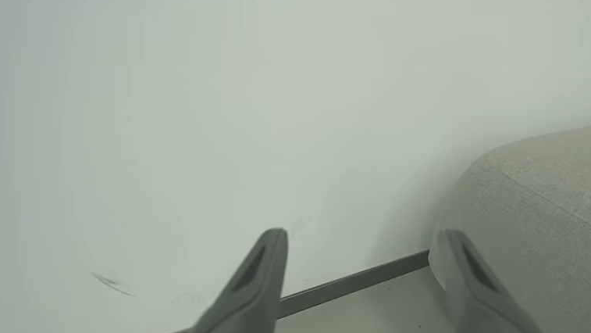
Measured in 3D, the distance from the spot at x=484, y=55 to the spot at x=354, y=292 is 19in.
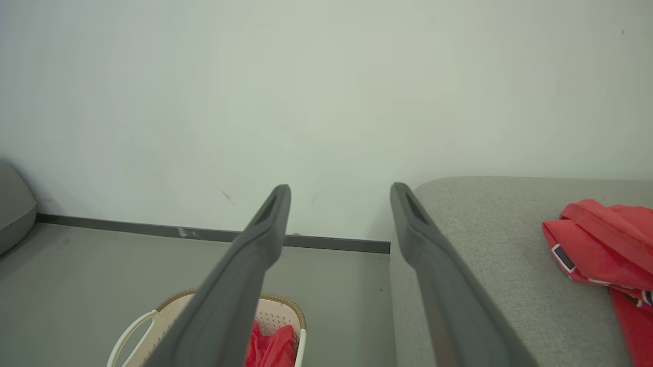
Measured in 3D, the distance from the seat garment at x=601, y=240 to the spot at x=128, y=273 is 39in.
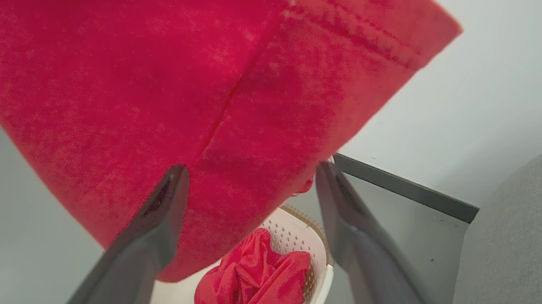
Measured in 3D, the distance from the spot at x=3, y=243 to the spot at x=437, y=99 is 30in.
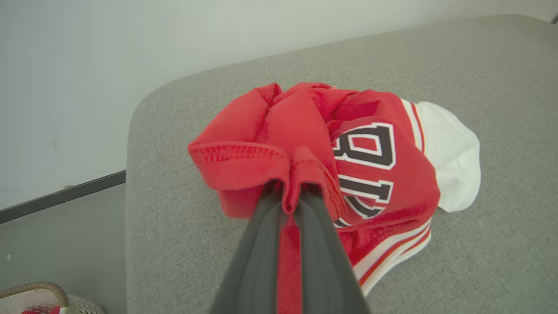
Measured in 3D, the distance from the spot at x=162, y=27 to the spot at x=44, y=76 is 9in.
